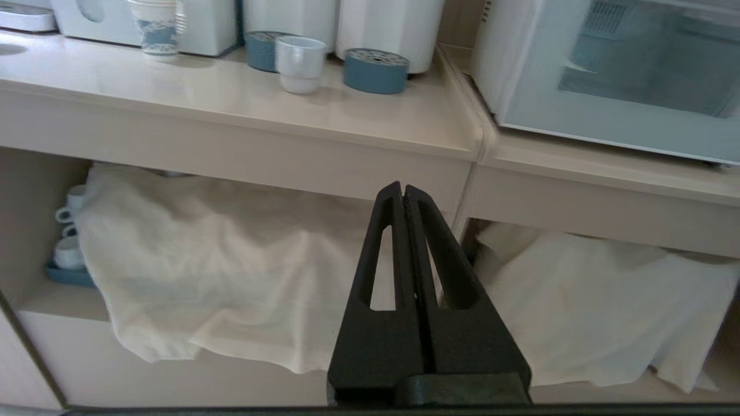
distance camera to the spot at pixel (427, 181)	21.2 in
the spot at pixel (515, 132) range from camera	23.4 in
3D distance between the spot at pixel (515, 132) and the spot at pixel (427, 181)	7.0 in
